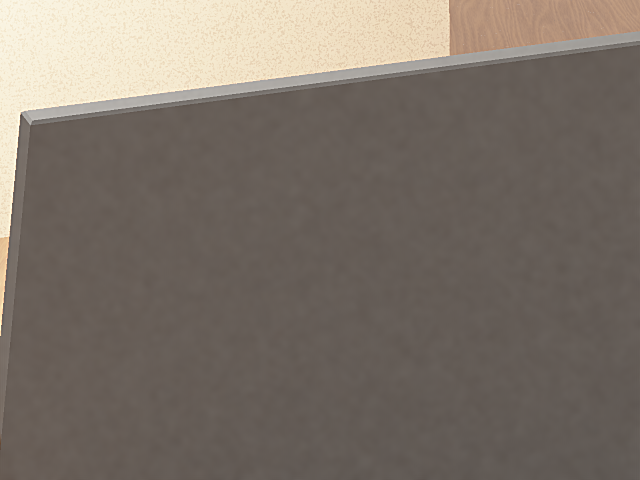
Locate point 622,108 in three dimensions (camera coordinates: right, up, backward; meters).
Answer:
(0.104, 0.045, -0.926)

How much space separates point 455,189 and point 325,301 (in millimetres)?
58

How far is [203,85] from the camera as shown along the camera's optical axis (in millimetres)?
1511

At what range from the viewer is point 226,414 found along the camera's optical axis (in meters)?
0.917

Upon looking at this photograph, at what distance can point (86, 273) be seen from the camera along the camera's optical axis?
85.5 cm

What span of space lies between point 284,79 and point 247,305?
0.083 meters

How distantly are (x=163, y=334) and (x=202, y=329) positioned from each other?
14 millimetres

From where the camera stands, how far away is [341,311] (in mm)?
916

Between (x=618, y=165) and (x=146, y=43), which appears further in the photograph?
(x=146, y=43)

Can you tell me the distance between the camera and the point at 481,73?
887 millimetres

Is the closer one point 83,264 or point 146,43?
point 83,264

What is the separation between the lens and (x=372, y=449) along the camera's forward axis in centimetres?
96.0

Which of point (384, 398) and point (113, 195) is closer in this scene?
point (113, 195)

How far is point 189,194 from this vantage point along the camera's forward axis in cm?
85.7

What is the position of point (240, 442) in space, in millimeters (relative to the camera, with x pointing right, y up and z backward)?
(-27, -70, -928)

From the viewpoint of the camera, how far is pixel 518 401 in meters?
0.983

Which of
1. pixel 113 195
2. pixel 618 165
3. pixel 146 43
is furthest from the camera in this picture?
pixel 146 43

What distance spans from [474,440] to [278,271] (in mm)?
130

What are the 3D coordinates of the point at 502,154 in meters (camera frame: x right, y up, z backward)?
(0.062, 0.029, -0.912)

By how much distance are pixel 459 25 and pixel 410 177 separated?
1.174 meters

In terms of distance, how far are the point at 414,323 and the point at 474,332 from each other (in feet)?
0.090

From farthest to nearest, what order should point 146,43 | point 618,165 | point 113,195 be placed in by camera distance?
point 146,43 → point 618,165 → point 113,195

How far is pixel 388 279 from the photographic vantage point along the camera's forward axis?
91.8 cm
